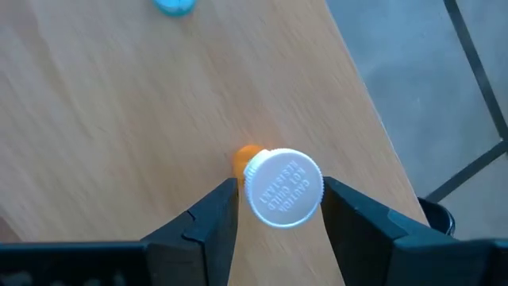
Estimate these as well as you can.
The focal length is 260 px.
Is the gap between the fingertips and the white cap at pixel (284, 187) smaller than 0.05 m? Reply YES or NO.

YES.

